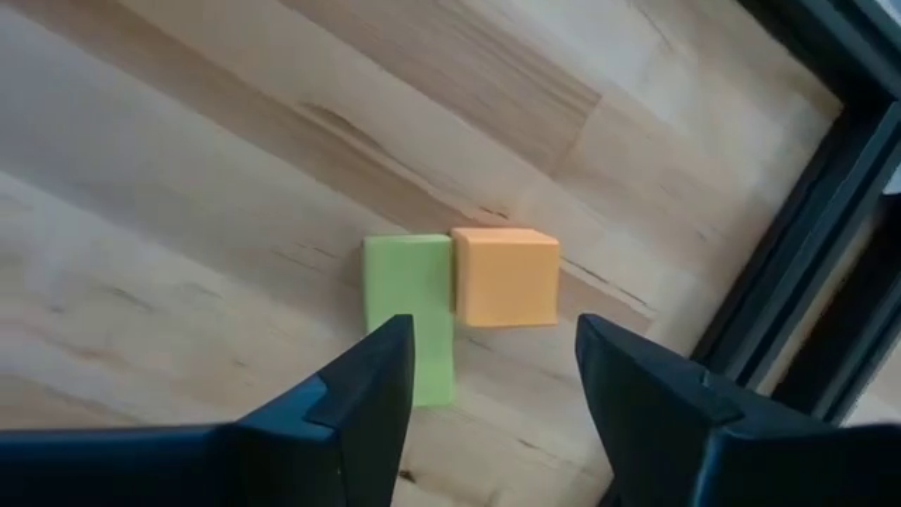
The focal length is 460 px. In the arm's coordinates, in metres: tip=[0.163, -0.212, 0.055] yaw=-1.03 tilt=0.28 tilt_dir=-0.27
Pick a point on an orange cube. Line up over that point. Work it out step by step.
Orange cube: pixel (506, 276)
Spot straight below the gripper: (468, 293)
Gap right in the picture: about 0.013 m
Gap up in the picture: about 0.005 m
Picture right, in the arm's axes = (cos(yaw), sin(yaw)) = (cos(-1.03), sin(-1.03)) = (0.515, -0.857)
Picture up, in the arm's axes = (-sin(yaw), cos(yaw)) = (0.857, 0.515)
Move = gap right * picture right + gap up * picture up = 0.013 * (0.515, -0.857) + 0.005 * (0.857, 0.515) = (0.011, -0.009) m
Goal = tip + move = (0.163, -0.212) + (0.011, -0.009) = (0.174, -0.221) m
Length of the move = sqrt(0.011^2 + (-0.009)^2) = 0.014 m
Lined up before the move (within 0.02 m)? 0.014 < 0.02, so yes
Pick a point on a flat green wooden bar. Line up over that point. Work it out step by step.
Flat green wooden bar: pixel (410, 278)
Spot straight below the gripper: (468, 293)
Gap right in the picture: about -0.017 m
Gap up in the picture: about 0.002 m
Picture right, in the arm's axes = (cos(yaw), sin(yaw)) = (cos(-1.03), sin(-1.03)) = (0.515, -0.857)
Picture up, in the arm's axes = (-sin(yaw), cos(yaw)) = (0.857, 0.515)
Move = gap right * picture right + gap up * picture up = -0.017 * (0.515, -0.857) + 0.002 * (0.857, 0.515) = (-0.007, 0.016) m
Goal = tip + move = (0.163, -0.212) + (-0.007, 0.016) = (0.156, -0.196) m
Length of the move = sqrt((-0.007)^2 + 0.016^2) = 0.017 m
Lined up before the move (within 0.02 m)? 0.017 < 0.02, so yes
